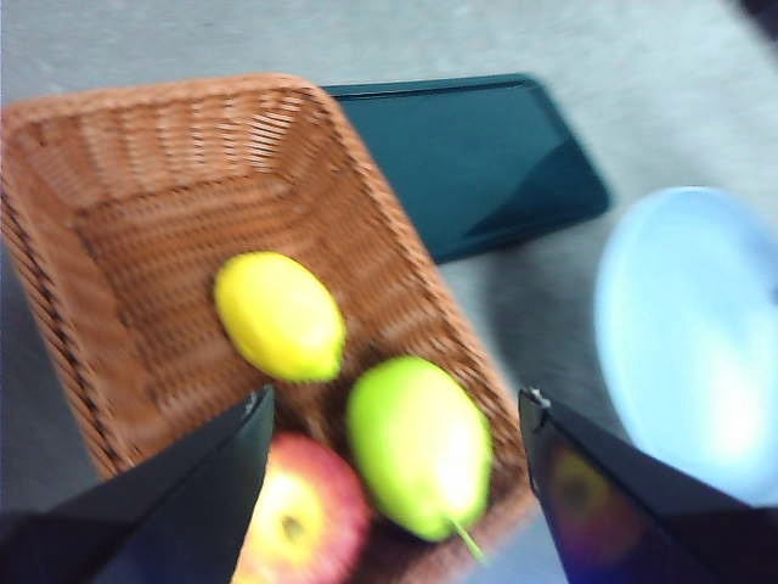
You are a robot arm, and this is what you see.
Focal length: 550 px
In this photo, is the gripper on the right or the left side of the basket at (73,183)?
Right
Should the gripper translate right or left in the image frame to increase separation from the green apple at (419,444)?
Left
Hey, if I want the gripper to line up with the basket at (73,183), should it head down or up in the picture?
Up
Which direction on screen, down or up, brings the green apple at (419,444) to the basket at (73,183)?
Up
